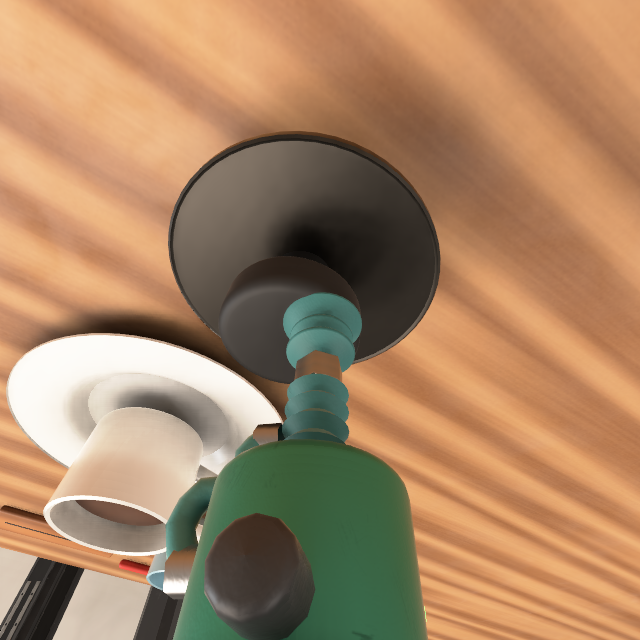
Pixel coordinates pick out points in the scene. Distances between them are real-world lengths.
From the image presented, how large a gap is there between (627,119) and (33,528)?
60.6cm

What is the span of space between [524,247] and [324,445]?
0.585 ft

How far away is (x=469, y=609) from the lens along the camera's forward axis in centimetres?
55.6

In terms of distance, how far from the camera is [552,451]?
1.021 ft

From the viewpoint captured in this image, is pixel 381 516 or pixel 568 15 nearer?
pixel 381 516

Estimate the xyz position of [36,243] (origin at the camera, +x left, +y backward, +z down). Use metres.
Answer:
(0.154, -0.215, -0.042)

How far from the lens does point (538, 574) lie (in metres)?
0.466

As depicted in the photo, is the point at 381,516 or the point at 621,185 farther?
the point at 621,185

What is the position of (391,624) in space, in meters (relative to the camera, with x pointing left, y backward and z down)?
(-0.010, -0.053, 0.041)

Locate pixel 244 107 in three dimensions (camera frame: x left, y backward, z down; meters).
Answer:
(0.032, -0.168, -0.090)

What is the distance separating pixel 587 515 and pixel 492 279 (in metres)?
0.304

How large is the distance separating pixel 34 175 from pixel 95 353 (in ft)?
0.342

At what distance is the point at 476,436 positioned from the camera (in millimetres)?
304

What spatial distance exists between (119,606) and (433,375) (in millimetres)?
3174

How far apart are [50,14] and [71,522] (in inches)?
10.80

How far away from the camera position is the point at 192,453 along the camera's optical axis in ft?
0.884

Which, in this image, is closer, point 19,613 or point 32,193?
point 32,193

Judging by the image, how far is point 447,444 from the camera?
312 mm

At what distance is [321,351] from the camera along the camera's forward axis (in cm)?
10.8

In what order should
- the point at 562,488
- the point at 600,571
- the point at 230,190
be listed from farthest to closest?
the point at 600,571
the point at 562,488
the point at 230,190

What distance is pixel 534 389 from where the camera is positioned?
26.8cm

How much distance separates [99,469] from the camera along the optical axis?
22.9 cm

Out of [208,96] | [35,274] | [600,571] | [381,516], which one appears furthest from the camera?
[600,571]
